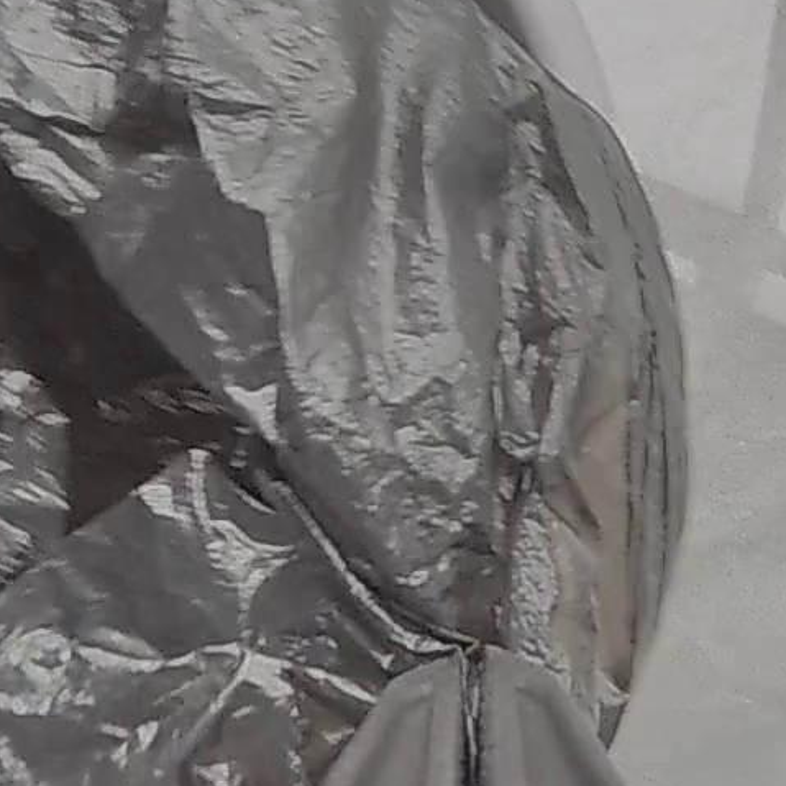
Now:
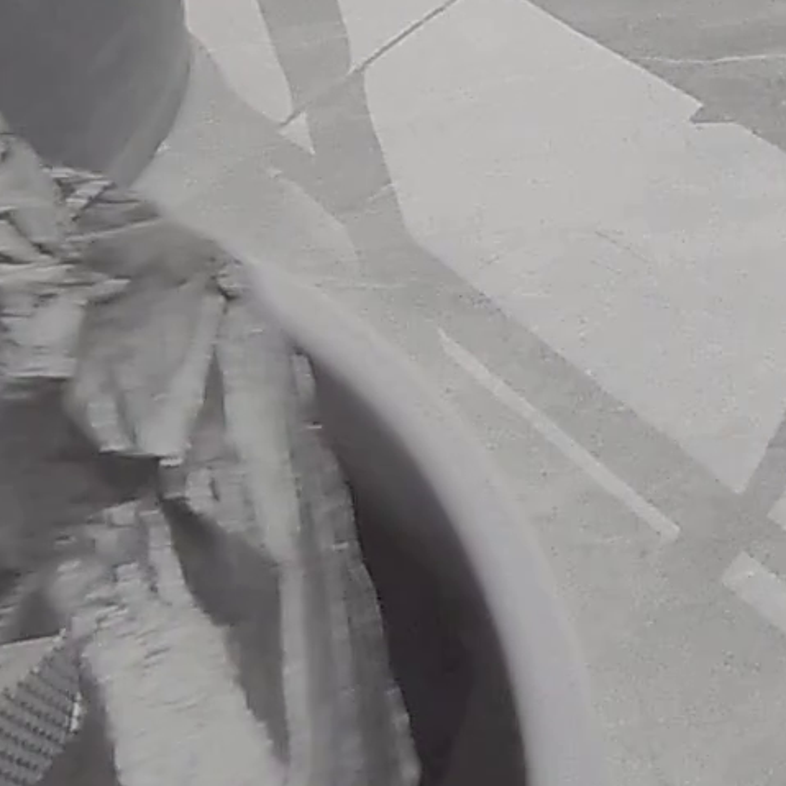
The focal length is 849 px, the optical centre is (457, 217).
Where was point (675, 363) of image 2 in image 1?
[576, 8]
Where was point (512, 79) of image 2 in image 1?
out of view
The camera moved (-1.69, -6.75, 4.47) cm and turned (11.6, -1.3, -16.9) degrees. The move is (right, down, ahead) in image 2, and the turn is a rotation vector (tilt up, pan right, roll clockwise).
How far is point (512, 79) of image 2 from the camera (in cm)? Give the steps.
Match in image 1: out of view, so can't triangulate
Depth by eye ≈ 53.1 cm
